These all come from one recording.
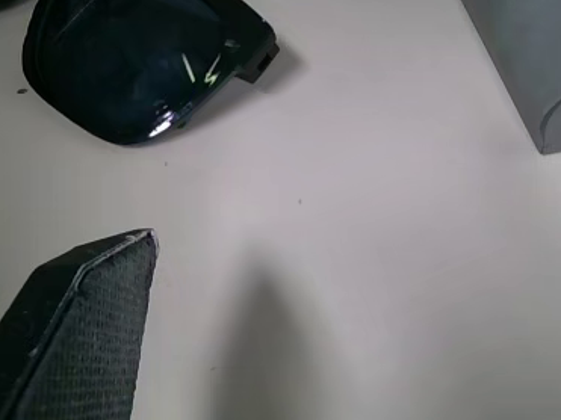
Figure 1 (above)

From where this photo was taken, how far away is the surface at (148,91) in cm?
15.9 cm
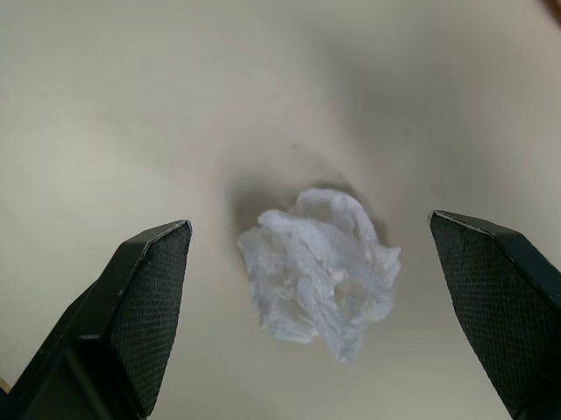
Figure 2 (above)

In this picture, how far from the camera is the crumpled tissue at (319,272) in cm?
11.9 cm
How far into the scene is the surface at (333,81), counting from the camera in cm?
13.9 cm
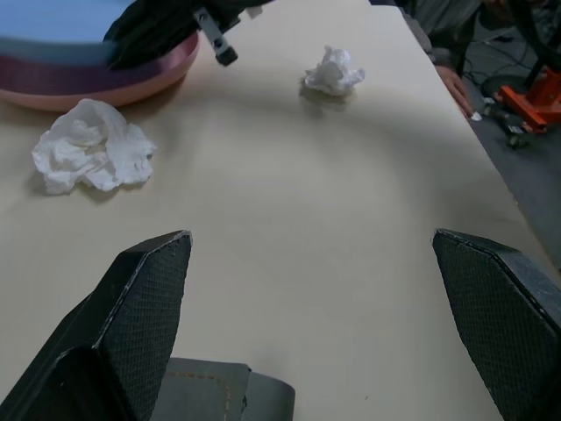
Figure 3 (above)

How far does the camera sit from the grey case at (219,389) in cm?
11.3 cm
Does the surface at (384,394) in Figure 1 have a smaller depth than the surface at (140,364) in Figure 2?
No
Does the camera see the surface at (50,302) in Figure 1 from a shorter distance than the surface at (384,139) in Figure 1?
Yes
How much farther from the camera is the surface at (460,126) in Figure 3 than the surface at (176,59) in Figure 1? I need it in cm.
13.0 cm
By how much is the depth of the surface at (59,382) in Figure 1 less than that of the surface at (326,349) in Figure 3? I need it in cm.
9.1 cm
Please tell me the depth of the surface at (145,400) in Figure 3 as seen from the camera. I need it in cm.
6.8 cm
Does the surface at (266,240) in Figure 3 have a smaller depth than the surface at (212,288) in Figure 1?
No
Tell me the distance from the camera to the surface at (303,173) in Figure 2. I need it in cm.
13.7 cm
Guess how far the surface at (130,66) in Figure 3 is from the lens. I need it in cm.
25.9 cm
